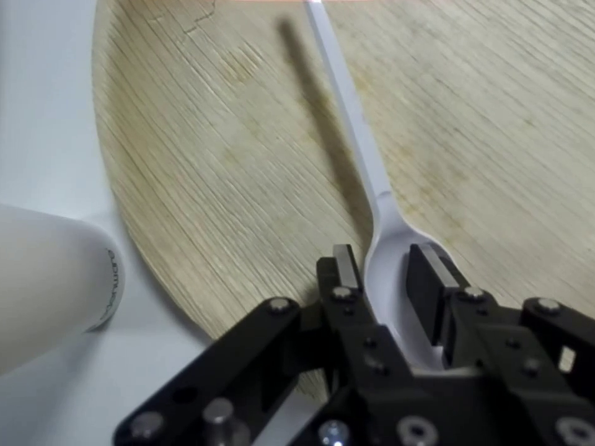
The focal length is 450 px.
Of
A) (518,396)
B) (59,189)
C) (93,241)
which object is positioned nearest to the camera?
(518,396)

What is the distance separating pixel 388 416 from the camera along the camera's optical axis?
0.255 feet

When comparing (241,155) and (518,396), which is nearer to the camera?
(518,396)

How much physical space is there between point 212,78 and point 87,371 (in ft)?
0.483

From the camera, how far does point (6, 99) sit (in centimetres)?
22.9

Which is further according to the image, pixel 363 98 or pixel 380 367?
pixel 363 98

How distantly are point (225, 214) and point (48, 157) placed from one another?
0.324 ft

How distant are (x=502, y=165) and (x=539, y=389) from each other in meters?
0.112

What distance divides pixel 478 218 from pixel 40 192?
0.202 meters

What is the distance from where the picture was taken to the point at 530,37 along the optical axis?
0.176m

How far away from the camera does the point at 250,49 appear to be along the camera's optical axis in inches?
7.68

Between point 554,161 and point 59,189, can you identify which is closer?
point 554,161

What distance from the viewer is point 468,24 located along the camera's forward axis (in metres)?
0.181

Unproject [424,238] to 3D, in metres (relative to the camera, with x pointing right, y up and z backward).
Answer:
(0.049, -0.006, -0.173)

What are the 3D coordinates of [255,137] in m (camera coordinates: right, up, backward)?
(-0.018, 0.037, -0.195)

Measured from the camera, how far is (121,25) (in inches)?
7.23

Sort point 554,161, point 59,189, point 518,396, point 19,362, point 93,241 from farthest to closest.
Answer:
1. point 59,189
2. point 93,241
3. point 554,161
4. point 19,362
5. point 518,396

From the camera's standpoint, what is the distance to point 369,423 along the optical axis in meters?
0.083

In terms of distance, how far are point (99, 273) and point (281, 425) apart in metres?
0.101

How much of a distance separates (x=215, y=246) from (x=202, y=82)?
0.231 ft

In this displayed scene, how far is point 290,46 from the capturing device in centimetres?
19.3

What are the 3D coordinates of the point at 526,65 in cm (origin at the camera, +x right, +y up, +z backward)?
(9.0, 6.2, -17.7)

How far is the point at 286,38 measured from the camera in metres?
0.193
